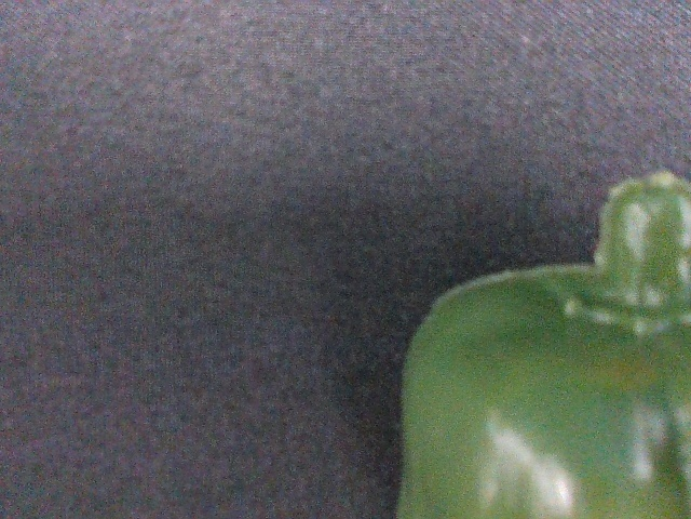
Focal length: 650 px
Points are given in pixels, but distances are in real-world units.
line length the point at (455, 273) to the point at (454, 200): 9 mm
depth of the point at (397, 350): 85 mm
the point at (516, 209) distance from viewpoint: 85 mm
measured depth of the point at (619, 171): 85 mm
